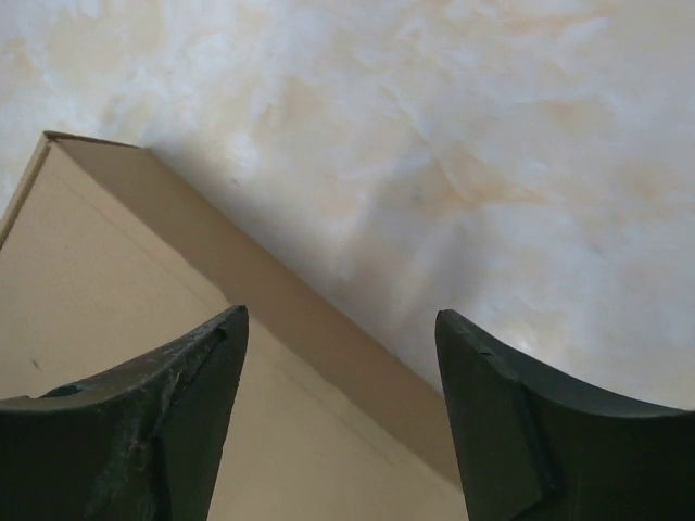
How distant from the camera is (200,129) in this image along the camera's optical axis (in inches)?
9.21

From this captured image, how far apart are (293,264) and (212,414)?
12.8 centimetres

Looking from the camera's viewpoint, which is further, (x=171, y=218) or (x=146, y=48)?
(x=146, y=48)

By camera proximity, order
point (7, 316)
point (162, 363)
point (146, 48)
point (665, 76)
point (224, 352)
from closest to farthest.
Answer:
point (162, 363) → point (224, 352) → point (665, 76) → point (7, 316) → point (146, 48)

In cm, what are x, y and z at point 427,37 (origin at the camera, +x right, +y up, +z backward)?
(3.8, 10.8, -20.1)

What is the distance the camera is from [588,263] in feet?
0.656

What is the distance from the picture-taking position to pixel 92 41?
0.790ft

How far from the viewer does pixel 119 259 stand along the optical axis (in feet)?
0.608

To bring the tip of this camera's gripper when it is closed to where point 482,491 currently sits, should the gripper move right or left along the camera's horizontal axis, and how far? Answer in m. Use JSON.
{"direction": "right", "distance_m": 0.036}

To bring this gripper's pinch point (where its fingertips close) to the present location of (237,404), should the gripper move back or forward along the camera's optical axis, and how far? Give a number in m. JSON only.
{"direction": "forward", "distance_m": 0.033}

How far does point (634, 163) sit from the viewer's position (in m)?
0.189

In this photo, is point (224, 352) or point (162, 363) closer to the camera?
point (162, 363)

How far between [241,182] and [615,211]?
0.612 feet

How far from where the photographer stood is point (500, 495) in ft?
0.295

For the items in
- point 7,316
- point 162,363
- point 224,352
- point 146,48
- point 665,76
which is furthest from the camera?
point 146,48

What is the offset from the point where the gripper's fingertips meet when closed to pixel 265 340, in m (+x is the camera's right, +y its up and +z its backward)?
(-0.030, -0.011, -0.024)

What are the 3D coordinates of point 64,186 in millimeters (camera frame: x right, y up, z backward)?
(-125, 34, -186)

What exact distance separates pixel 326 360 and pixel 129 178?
12.7 centimetres

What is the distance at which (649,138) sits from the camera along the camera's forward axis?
18.6cm

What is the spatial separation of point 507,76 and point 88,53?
0.231 meters

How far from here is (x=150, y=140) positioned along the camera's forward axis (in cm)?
24.2

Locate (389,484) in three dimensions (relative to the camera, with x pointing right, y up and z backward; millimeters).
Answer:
(17, -89, -171)

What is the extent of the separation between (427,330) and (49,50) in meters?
0.272

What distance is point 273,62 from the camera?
0.719 feet

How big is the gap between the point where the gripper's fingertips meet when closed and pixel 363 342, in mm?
73

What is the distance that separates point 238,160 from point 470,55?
5.07 inches

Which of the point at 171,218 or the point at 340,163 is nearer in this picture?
the point at 171,218
